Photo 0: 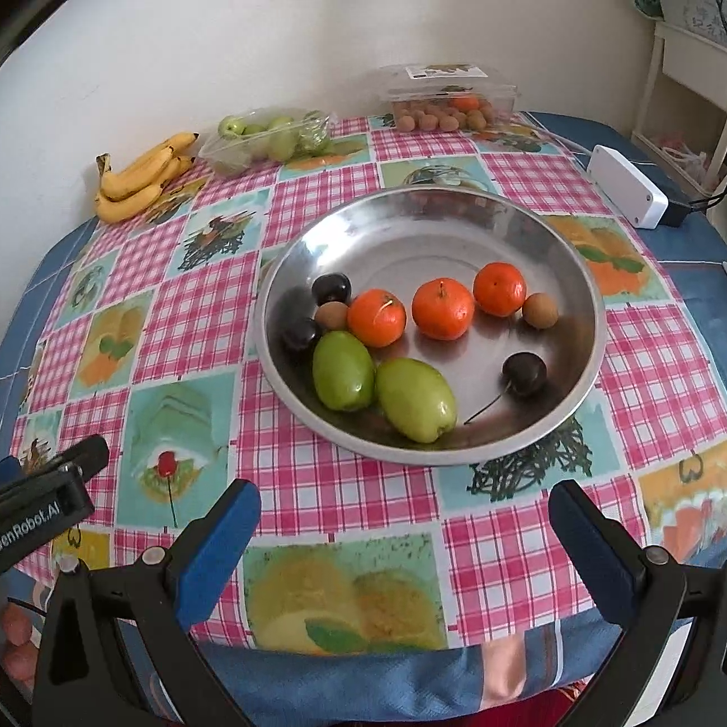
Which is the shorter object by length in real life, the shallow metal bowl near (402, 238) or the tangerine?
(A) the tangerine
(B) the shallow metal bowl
A

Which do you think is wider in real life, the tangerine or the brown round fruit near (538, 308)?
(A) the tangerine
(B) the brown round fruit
A

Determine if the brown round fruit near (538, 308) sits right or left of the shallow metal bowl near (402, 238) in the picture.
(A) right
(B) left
A

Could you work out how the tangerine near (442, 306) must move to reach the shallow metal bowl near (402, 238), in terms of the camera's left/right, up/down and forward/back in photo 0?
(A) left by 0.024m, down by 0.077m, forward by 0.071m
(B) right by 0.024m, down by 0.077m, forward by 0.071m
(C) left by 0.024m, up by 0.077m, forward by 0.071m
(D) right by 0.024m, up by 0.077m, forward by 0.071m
C

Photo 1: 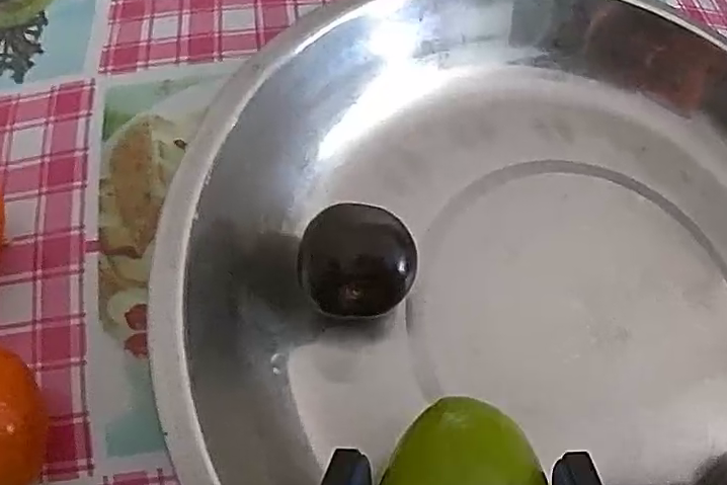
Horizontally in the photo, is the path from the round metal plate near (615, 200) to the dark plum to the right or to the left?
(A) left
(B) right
A

